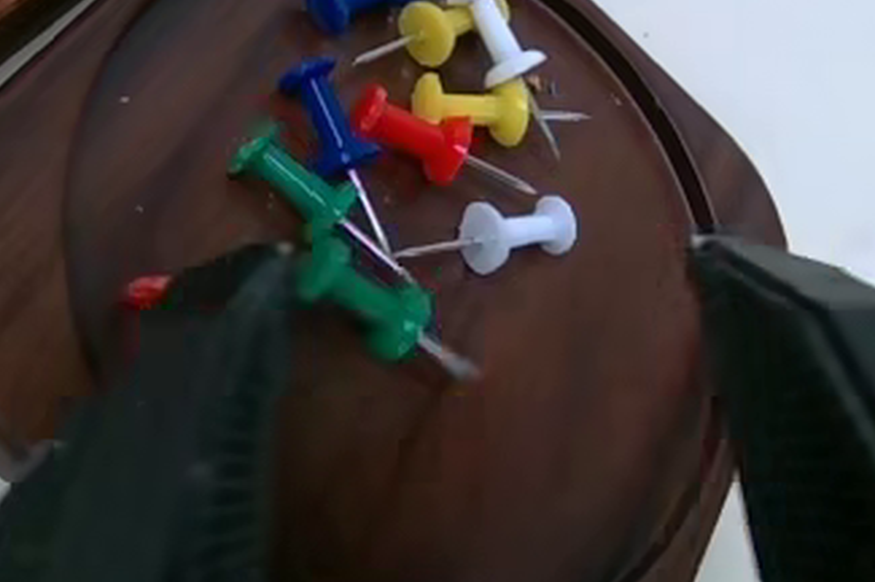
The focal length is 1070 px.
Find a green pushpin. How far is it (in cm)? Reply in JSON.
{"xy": [394, 313], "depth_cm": 13.9}
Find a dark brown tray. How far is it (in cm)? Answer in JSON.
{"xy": [491, 542], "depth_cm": 13.6}
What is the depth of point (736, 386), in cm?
9.8
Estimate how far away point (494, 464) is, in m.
0.142
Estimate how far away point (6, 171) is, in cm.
11.2
